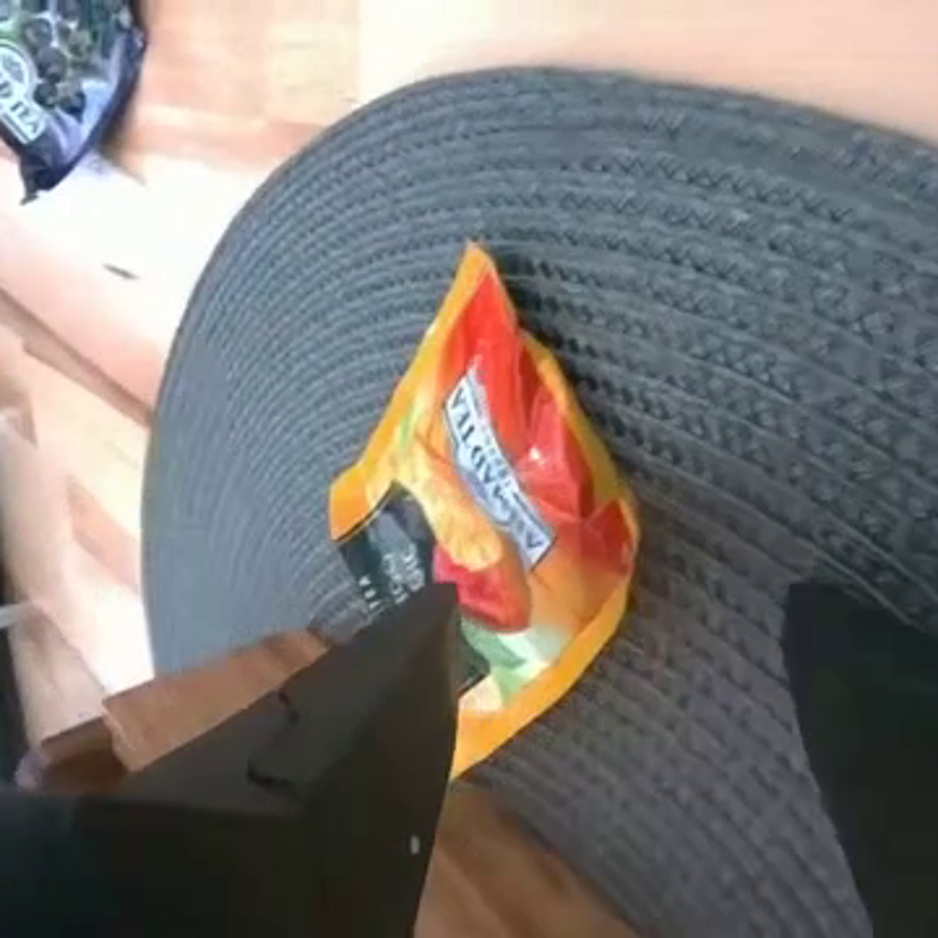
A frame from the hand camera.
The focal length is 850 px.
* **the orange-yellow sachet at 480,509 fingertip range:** 0.032 m.
